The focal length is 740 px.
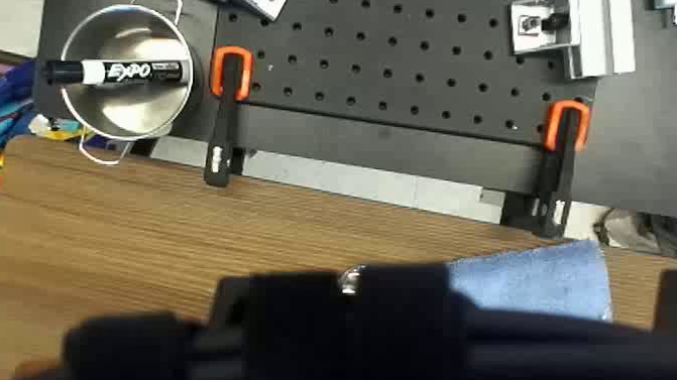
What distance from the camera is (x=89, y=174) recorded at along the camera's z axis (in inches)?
24.93

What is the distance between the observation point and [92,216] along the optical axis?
0.636 m

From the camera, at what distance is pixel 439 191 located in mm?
960

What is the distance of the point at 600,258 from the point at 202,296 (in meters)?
0.341

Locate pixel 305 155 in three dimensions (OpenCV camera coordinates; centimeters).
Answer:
(-2.8, -2.9, 62.8)

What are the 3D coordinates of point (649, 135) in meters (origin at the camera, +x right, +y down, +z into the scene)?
(0.262, -0.046, 0.629)

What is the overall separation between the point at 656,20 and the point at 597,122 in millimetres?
95

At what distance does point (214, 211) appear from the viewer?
63.8 centimetres

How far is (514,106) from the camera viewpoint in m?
0.614

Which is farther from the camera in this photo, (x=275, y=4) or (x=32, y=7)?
(x=32, y=7)

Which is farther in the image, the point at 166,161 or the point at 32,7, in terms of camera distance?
the point at 32,7

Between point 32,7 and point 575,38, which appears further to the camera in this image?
point 32,7

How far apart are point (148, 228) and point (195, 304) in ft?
0.256

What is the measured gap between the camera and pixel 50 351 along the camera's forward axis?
640mm

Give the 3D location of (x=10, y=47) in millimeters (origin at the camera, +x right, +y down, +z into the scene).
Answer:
(-636, -275, 1441)

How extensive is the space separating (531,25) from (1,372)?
0.539 meters

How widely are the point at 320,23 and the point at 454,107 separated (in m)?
0.130

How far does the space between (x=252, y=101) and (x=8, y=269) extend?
0.258 meters

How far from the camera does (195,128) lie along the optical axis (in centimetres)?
62.4

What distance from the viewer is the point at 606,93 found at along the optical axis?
62.5cm

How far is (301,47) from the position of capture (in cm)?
61.6
